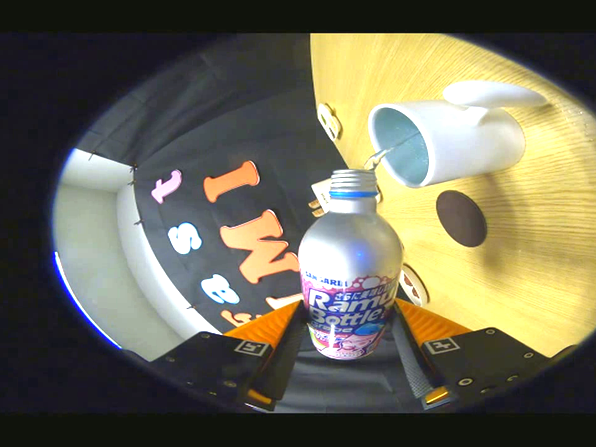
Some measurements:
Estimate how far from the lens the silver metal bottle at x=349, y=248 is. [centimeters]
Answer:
9.7 cm
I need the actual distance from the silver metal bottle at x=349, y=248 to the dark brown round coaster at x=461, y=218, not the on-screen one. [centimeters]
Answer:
22.1 cm
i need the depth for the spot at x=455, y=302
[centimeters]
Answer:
30.7 cm
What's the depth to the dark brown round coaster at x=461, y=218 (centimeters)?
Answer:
20.8 cm
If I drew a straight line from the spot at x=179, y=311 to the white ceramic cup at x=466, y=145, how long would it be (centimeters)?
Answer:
193.2 cm
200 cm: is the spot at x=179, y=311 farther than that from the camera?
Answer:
Nope
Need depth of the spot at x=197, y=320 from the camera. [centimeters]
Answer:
132.7 cm
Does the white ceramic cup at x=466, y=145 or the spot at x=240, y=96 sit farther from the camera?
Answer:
The spot at x=240, y=96
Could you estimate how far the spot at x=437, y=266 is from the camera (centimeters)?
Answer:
34.4 cm
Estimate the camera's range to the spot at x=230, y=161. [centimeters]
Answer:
92.4 cm
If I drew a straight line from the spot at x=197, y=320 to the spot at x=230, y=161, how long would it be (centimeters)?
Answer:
137.5 cm
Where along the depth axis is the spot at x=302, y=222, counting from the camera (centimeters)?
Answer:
95.2 cm
